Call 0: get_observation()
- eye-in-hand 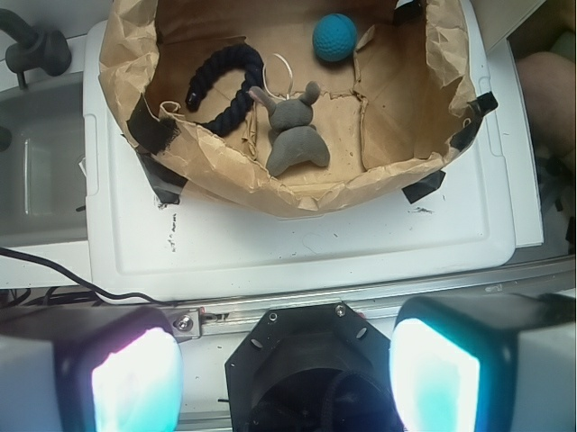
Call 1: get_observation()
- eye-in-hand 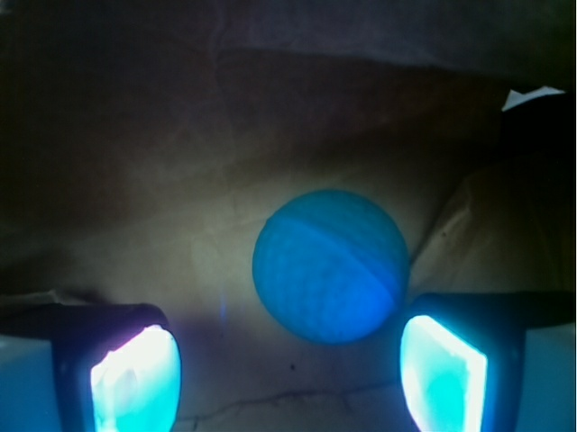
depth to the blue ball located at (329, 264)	6 centimeters
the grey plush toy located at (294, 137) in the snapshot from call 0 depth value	25 centimeters
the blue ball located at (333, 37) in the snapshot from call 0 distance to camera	25 centimeters
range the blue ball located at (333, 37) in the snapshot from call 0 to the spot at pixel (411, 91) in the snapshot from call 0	9 centimeters
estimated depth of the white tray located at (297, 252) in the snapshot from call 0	28 centimeters
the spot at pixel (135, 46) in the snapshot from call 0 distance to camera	18 centimeters
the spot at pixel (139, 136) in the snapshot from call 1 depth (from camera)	9 centimeters
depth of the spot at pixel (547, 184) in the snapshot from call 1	8 centimeters
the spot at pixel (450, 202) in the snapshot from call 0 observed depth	28 centimeters
